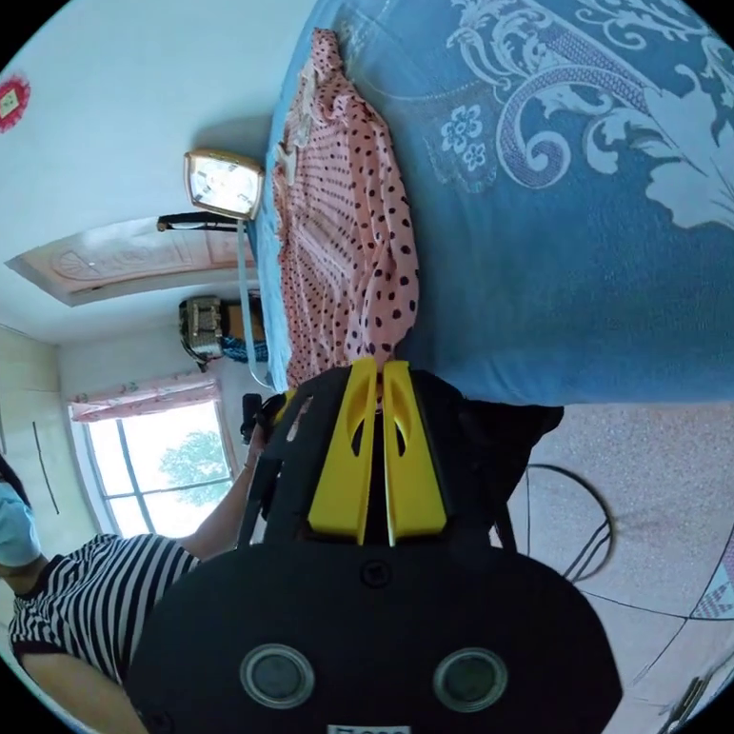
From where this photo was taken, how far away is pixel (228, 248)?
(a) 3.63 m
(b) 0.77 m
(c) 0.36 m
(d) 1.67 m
(d)
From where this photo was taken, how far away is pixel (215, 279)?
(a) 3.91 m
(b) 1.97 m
(b)
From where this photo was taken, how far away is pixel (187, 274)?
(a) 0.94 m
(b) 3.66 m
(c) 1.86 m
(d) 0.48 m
(c)
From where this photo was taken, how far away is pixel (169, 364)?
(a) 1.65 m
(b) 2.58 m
(b)
